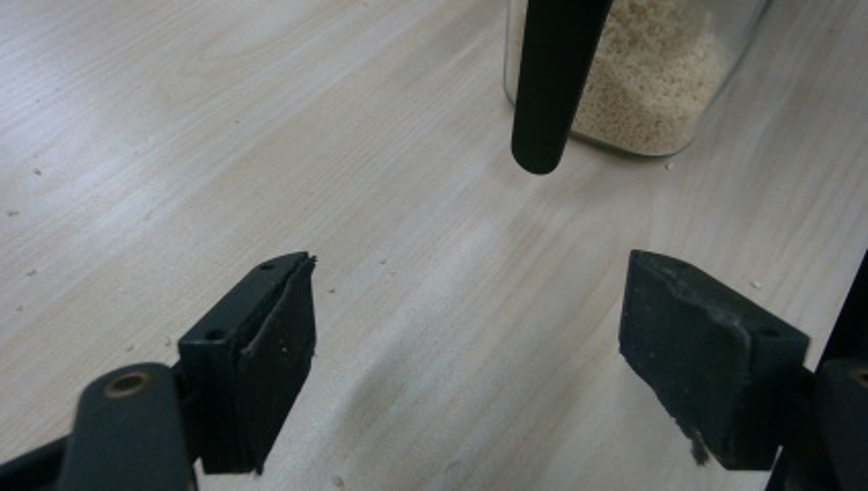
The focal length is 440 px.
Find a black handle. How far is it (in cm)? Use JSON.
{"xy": [566, 23], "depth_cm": 10.0}
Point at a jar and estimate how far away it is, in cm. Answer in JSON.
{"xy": [674, 41], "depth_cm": 12.9}
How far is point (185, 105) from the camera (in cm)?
19.3
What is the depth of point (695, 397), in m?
0.073
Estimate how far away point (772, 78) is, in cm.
17.4
